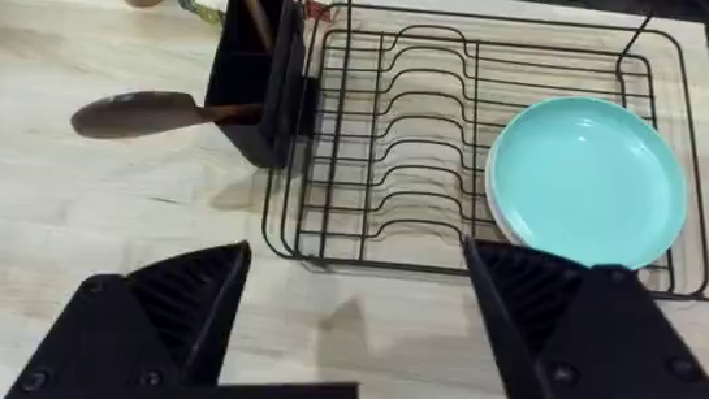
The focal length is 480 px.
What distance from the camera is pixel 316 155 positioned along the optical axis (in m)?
0.515

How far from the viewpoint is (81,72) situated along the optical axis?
0.553 m

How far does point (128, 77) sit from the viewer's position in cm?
55.0

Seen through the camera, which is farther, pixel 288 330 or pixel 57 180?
pixel 57 180

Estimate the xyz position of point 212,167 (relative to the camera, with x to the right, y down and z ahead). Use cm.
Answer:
(-15.3, -3.5, 51.3)

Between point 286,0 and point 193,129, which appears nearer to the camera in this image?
point 286,0

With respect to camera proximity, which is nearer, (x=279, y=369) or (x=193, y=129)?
(x=279, y=369)

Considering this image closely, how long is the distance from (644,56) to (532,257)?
20.24 inches

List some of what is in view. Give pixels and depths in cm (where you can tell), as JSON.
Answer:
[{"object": "black utensil caddy", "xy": [254, 85], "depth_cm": 47.0}, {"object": "black wire rack", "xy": [383, 148]}]

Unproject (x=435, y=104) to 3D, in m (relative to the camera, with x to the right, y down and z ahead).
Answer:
(0.091, -0.107, 0.538)

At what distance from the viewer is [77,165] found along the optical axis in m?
0.513

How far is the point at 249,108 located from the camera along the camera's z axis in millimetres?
416

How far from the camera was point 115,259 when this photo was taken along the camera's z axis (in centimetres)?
47.9

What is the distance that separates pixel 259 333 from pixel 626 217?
363mm

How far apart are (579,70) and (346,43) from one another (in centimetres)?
27.1

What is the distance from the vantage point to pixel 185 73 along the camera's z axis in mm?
553

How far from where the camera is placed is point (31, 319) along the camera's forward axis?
0.459 metres

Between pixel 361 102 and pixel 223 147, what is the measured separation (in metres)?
0.161
